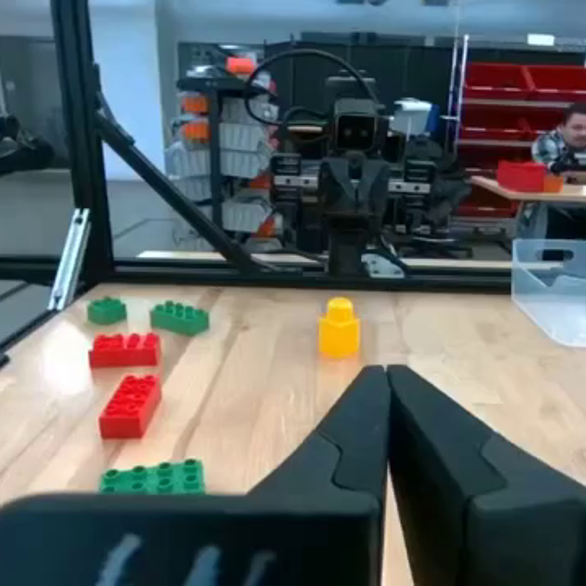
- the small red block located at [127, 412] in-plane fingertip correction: Left 0.166 meters, then down 0.170 meters
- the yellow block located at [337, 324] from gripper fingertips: 0.435 meters
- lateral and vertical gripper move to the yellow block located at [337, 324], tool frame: Left 0.002 meters, then down 0.163 meters
